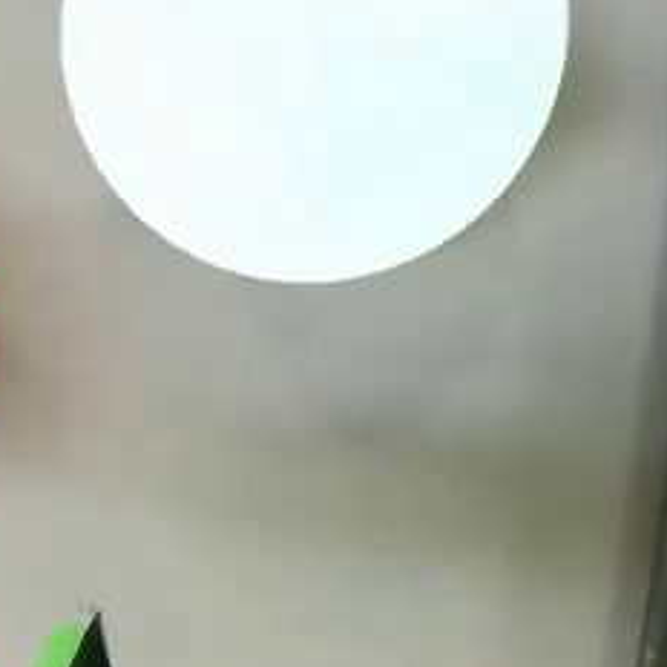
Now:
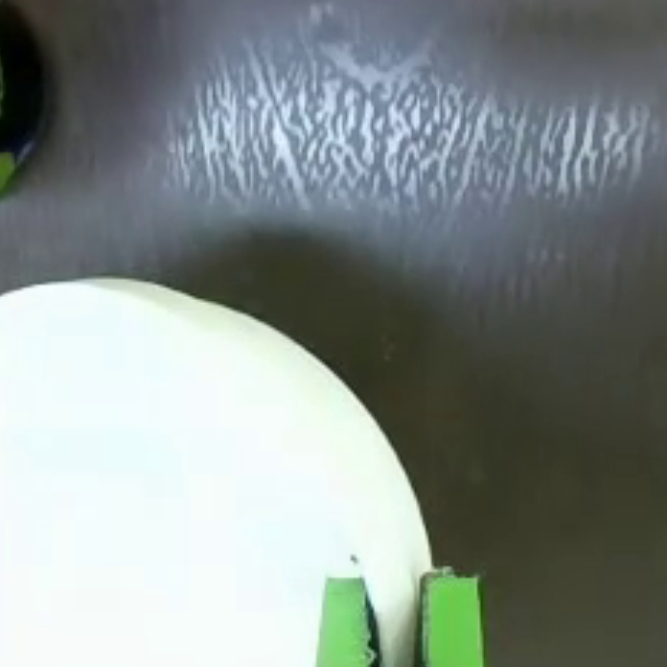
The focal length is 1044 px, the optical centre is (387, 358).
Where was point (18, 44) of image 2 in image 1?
out of view
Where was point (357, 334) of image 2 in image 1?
out of view
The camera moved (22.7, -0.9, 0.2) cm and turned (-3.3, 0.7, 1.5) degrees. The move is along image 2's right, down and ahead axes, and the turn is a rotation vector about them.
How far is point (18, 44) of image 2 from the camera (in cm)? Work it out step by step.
In image 1: out of view, so can't triangulate
Depth: about 21.6 cm
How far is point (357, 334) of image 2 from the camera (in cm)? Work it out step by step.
In image 1: out of view, so can't triangulate
Depth: about 23.2 cm
